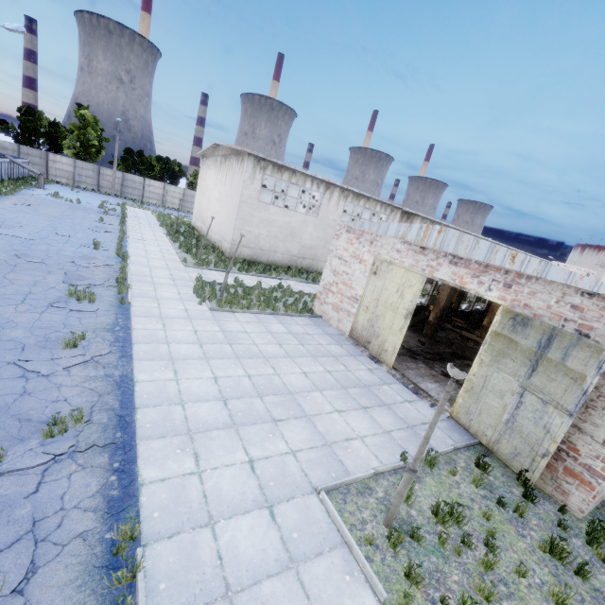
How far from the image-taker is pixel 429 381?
11.9 metres

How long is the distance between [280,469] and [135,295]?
981 cm

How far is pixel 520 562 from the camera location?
5363 millimetres

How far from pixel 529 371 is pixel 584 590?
4.26m

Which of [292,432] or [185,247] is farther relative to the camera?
[185,247]

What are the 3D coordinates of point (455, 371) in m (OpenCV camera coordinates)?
(2.32, 1.05, 4.59)

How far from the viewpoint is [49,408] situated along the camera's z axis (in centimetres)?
606

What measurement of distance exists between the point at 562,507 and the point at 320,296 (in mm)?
11907

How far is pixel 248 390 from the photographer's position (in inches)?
329

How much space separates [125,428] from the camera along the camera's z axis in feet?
20.0

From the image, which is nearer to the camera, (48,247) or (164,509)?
(164,509)

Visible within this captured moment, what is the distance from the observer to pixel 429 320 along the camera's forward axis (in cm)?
1753

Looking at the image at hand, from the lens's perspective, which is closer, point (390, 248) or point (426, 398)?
point (426, 398)

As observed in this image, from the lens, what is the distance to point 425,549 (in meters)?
5.34

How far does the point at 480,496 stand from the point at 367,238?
10.2 metres

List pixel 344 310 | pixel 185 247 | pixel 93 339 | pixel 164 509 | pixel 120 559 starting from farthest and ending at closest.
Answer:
pixel 185 247
pixel 344 310
pixel 93 339
pixel 164 509
pixel 120 559

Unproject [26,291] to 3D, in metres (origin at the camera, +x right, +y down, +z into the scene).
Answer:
(-9.47, -0.37, 10.40)

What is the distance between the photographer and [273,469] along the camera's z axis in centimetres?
611

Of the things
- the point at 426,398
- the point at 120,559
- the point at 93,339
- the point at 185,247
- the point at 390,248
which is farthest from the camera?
the point at 185,247

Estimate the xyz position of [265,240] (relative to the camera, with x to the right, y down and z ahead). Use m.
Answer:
(-3.04, -5.05, 24.66)

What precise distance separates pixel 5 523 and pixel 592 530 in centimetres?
1071

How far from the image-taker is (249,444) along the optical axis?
21.5 ft

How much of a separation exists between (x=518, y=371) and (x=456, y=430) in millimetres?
2607
